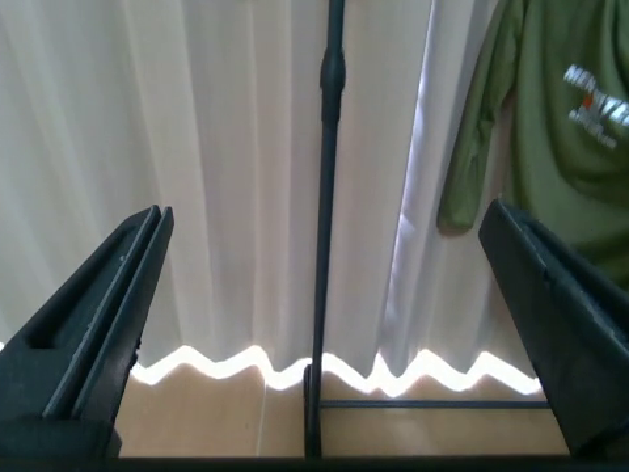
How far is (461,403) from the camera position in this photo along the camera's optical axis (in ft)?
3.612

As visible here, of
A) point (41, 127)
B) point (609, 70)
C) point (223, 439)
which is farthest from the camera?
point (223, 439)

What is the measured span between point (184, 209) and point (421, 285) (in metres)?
0.554

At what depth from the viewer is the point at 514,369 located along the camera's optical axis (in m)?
1.140

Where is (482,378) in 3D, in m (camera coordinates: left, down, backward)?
(-0.443, 0.376, -1.144)

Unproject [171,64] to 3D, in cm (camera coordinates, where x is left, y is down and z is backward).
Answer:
(24.9, -29.6, -72.4)

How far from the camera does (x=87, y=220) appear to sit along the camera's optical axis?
2.926ft

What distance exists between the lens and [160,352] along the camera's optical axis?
1126mm

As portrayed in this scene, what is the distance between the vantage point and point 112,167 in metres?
0.824

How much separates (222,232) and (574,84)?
685mm

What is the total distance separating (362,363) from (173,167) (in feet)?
2.261

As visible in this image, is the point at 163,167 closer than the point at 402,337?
Yes

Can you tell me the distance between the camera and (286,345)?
1.105 metres

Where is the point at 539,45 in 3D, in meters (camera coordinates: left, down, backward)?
(-0.362, -0.308, -0.702)

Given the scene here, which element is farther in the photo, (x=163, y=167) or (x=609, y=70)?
(x=163, y=167)

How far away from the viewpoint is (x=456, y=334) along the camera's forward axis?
110.5 cm

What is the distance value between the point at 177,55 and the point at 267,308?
592 millimetres

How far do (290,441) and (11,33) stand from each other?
1.007 meters

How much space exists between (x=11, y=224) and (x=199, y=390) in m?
0.606

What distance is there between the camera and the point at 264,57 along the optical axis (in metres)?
0.718

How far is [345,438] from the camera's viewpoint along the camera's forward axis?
1031mm

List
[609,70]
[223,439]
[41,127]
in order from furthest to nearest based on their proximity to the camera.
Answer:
[223,439] → [41,127] → [609,70]

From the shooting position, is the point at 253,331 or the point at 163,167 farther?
the point at 253,331
